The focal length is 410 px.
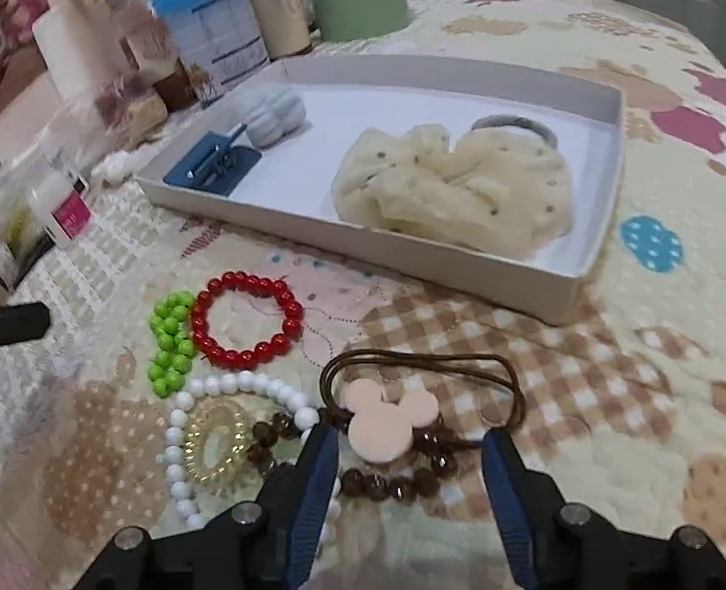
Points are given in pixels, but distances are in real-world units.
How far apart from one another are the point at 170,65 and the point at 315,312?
1.479ft

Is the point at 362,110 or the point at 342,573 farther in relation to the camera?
the point at 362,110

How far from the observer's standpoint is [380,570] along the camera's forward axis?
12.3 centimetres

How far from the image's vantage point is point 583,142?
9.56 inches

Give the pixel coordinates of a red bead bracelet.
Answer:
(244, 318)

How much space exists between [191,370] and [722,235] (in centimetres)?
32.0

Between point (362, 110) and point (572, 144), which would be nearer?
point (572, 144)

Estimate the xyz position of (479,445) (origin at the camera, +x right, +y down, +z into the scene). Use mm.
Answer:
(43, 56, 139)

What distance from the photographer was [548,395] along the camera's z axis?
149 millimetres

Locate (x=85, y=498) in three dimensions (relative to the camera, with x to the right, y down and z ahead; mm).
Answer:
(-160, 106, 166)

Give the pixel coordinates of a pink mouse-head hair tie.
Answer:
[387,416]

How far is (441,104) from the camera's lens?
304 mm

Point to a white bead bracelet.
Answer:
(238,389)

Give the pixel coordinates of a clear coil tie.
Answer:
(218, 442)

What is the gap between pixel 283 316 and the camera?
0.675ft

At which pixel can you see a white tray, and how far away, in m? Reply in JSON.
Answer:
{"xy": [571, 280], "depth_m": 0.141}

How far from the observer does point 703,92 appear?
0.28 meters

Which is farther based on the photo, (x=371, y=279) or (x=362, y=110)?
(x=362, y=110)

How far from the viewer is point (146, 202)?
0.32 metres

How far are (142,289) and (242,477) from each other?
16.2cm

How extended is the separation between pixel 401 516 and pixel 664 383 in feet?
0.41

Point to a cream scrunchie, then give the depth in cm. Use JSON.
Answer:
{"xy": [457, 186], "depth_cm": 18.3}

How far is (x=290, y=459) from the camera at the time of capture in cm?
15.8
